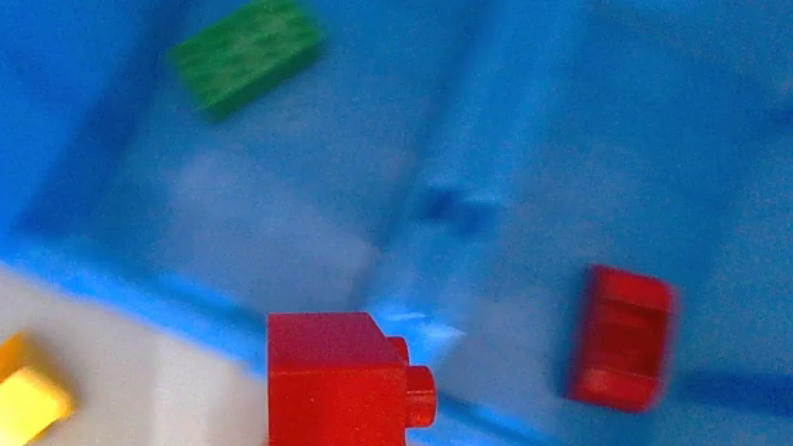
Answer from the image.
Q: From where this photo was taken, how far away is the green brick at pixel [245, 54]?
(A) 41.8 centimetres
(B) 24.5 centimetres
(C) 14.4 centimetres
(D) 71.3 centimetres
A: B
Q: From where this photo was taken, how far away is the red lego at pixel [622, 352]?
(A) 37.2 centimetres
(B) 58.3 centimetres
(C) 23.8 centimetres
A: C
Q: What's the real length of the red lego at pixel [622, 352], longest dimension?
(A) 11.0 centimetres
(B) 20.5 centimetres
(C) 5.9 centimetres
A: C
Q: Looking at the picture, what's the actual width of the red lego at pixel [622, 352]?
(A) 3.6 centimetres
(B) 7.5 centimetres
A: A
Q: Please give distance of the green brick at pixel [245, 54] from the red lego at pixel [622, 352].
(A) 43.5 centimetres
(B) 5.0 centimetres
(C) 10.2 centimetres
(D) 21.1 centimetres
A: D
